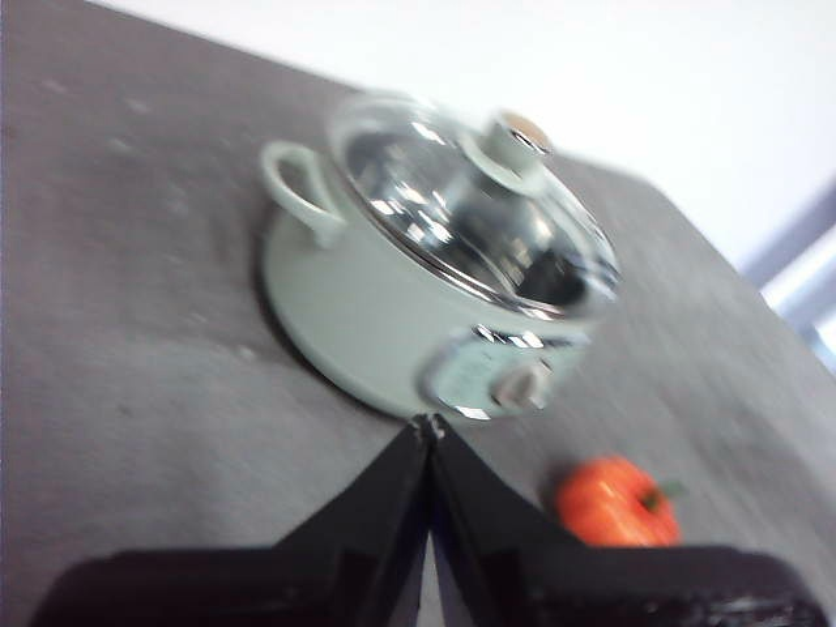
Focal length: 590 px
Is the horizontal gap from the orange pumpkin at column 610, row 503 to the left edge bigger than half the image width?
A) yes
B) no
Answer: A
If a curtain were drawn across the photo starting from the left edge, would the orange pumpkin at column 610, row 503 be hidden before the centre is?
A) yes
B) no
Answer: B
